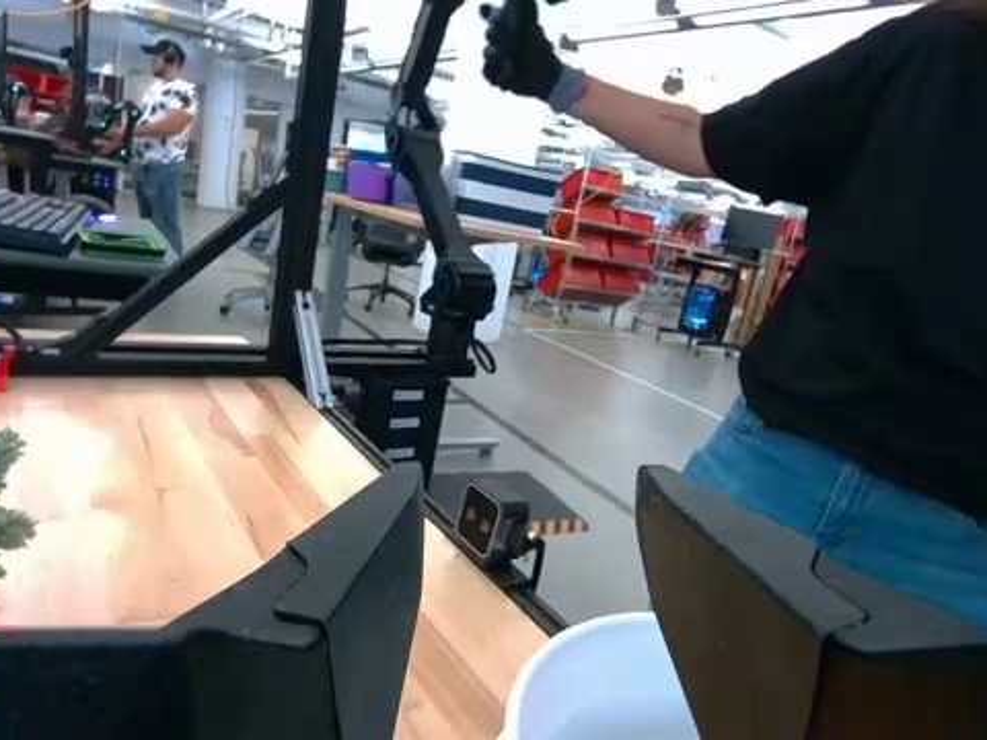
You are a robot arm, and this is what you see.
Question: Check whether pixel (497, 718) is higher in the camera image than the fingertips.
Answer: No.

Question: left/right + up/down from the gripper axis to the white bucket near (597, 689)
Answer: Right by 1.3 inches, down by 5.2 inches.

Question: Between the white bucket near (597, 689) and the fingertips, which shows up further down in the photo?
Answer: The white bucket near (597, 689).

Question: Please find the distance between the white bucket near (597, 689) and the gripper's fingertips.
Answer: 6.4 inches.

